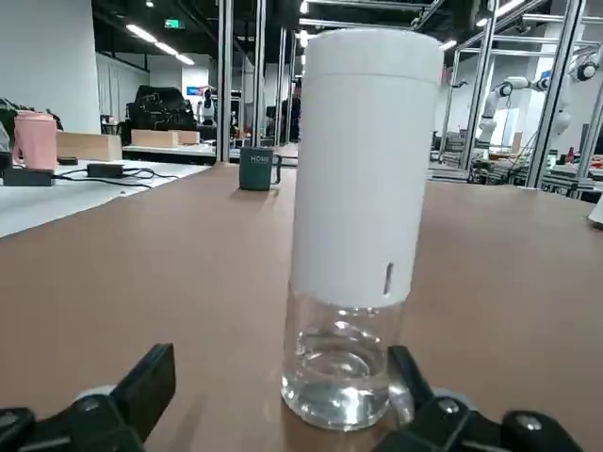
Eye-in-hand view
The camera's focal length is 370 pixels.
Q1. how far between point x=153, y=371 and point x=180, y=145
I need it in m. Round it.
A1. 2.50 metres.

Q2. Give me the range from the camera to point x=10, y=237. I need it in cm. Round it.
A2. 43 centimetres.

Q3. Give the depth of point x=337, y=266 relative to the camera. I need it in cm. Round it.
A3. 16 centimetres.

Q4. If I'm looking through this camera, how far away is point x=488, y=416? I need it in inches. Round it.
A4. 8 inches.

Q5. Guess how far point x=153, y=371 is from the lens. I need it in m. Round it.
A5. 0.12 metres.

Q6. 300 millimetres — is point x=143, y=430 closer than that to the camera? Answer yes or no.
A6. Yes.

